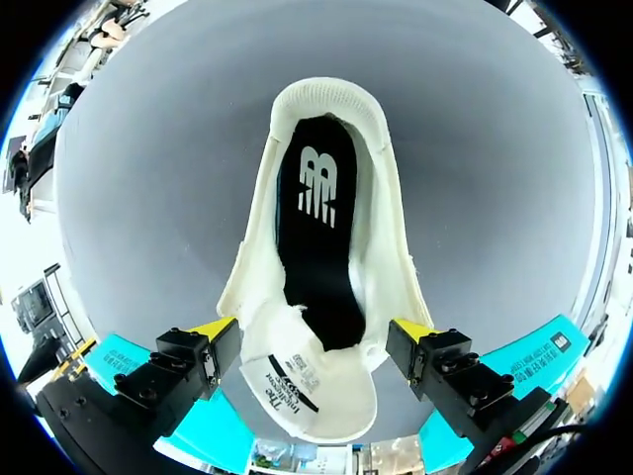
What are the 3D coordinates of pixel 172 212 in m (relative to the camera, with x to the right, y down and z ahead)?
(-0.166, -0.035, 0.202)

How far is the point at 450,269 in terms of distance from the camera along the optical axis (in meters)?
0.192

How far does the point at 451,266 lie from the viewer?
19.1 cm

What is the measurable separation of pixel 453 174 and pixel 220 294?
0.286 m

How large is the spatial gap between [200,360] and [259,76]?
230 mm

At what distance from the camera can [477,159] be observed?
0.157 m

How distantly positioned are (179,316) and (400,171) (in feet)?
1.089

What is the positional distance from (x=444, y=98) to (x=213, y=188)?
256 mm

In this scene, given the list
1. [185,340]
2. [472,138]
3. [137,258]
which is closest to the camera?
[185,340]

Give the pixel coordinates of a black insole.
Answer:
[317,238]

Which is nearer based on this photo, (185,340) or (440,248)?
(185,340)

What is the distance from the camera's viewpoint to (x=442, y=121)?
15.1cm

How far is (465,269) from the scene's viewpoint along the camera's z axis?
0.190 metres

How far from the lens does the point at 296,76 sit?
15.3cm

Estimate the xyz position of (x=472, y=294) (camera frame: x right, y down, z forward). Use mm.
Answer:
(193, 64, 198)

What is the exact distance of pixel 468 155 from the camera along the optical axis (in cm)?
15.7

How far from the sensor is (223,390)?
29.1 centimetres

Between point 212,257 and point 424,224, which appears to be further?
point 212,257
